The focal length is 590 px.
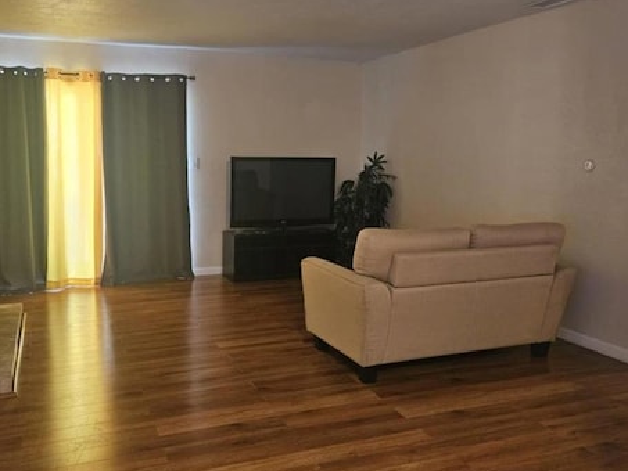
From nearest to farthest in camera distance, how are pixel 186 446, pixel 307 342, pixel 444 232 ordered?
pixel 186 446 → pixel 444 232 → pixel 307 342

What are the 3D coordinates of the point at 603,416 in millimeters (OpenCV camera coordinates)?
(1505, 939, 3195)

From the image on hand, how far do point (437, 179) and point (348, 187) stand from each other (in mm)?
1344

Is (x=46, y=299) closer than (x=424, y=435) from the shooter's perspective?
No

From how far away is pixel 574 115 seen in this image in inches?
167

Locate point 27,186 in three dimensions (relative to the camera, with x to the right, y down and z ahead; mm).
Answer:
(-2758, -473, 5552)

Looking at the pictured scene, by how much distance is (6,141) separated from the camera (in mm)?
5451

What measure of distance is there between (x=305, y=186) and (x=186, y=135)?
1.44 m

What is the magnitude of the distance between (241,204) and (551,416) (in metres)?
4.02

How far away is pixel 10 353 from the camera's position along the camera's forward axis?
3692 millimetres

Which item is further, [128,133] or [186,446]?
[128,133]

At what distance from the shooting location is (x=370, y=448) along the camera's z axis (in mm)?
2787

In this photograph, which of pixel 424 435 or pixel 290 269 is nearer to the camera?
pixel 424 435

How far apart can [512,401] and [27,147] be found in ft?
15.5

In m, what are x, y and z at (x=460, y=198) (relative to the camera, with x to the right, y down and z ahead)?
(1.34, -0.34, 5.47)

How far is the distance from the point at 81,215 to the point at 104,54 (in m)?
1.65

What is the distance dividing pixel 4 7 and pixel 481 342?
4.12 meters

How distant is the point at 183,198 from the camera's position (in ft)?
20.4

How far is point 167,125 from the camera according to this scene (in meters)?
6.05

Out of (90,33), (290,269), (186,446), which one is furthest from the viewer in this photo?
(290,269)

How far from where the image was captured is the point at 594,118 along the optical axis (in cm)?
411

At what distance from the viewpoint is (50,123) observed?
18.5 feet

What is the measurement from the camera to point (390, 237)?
346 centimetres
